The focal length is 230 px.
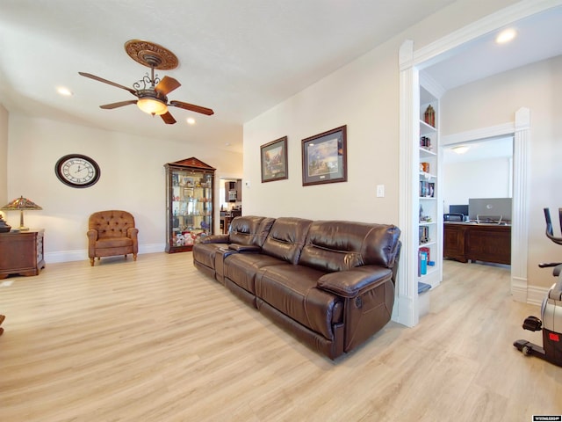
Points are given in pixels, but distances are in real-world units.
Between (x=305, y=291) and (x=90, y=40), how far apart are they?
3.14 metres

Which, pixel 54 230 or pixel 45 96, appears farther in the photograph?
pixel 54 230

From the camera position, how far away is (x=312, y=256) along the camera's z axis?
7.98 ft

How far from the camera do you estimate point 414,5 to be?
6.14 ft

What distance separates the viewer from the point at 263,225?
11.2 ft

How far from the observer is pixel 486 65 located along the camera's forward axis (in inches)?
107

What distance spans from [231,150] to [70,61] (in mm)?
4222

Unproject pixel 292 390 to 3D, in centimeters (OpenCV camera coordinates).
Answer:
(7, 109, 140)

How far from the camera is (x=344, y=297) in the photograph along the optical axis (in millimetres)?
1556

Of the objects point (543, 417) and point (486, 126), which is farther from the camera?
point (486, 126)

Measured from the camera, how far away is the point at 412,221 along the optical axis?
213 cm

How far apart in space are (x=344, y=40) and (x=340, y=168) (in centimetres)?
128

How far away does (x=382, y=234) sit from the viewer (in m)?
2.03

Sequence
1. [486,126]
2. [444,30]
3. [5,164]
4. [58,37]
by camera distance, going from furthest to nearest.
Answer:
[5,164], [486,126], [58,37], [444,30]

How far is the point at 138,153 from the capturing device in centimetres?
542

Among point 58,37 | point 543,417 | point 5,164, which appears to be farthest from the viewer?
point 5,164

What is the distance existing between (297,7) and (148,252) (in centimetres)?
552

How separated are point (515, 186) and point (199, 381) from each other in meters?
3.88

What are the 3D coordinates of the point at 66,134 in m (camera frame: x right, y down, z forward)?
(-4.33, -1.53, 4.65)

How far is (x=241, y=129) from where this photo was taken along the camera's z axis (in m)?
5.02

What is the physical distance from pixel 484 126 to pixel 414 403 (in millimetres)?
3393

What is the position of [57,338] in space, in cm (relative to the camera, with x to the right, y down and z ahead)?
(-187, 107, 193)

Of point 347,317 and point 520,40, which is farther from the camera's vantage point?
point 520,40
